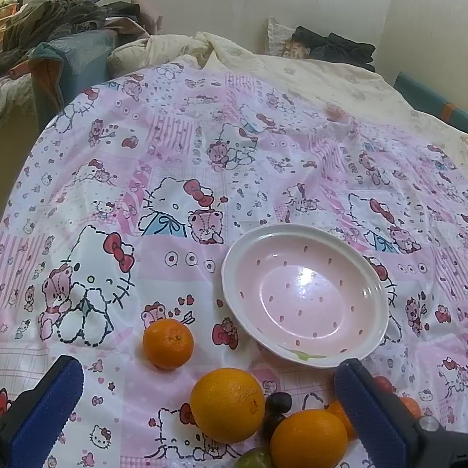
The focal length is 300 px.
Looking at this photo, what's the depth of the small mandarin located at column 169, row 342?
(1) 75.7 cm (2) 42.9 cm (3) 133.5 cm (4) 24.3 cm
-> 4
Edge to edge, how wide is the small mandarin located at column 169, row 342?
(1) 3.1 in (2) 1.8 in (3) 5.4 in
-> 2
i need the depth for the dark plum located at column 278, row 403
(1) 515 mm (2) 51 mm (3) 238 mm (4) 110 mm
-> 3
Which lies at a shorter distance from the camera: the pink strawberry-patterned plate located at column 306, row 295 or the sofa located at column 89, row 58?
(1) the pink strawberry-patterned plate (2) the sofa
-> 1
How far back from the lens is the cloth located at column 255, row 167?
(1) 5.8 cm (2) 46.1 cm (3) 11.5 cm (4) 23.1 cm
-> 2
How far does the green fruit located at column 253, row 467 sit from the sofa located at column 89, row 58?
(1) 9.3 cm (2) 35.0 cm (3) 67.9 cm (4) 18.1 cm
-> 3
